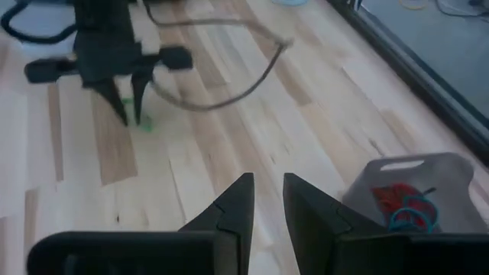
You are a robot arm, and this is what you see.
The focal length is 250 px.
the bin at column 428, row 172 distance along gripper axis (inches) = 7
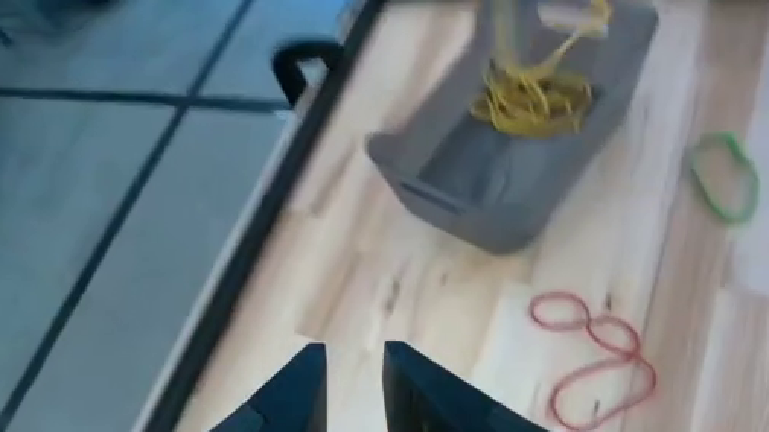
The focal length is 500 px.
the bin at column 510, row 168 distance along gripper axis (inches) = 13
